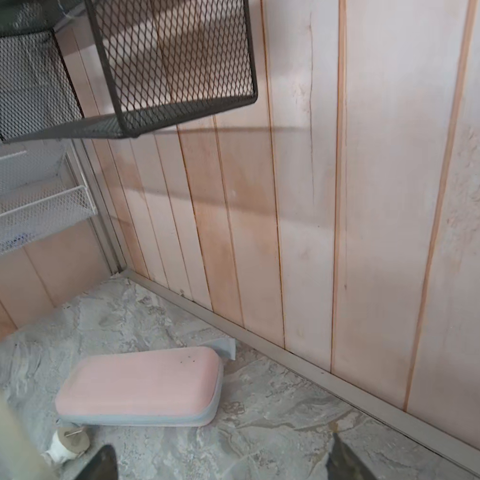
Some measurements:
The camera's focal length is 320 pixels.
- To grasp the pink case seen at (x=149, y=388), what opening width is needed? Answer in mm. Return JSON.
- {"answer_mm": 72}
